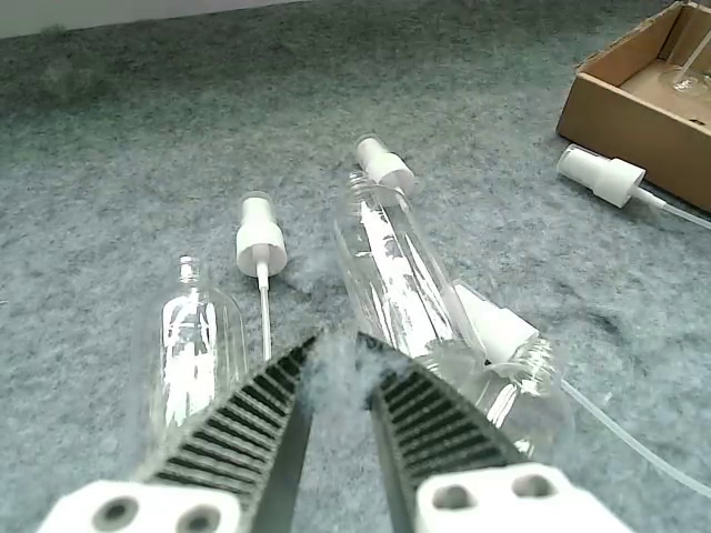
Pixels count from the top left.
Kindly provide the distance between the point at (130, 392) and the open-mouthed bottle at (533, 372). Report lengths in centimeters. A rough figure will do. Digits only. 15
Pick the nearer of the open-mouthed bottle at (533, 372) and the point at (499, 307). open-mouthed bottle at (533, 372)
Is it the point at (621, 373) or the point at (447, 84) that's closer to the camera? point at (621, 373)
